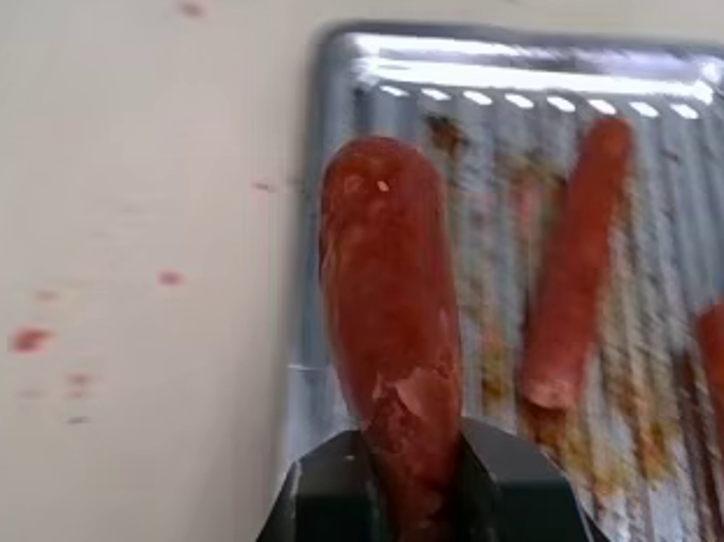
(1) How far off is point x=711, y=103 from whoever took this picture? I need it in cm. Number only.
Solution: 27.8
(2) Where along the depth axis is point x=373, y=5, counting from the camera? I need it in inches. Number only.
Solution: 11.8
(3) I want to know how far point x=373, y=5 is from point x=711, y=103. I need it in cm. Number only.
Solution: 10.7
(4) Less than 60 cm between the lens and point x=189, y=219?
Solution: Yes.
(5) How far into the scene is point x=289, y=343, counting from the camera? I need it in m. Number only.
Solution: 0.226
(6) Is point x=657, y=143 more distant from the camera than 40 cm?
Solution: No.
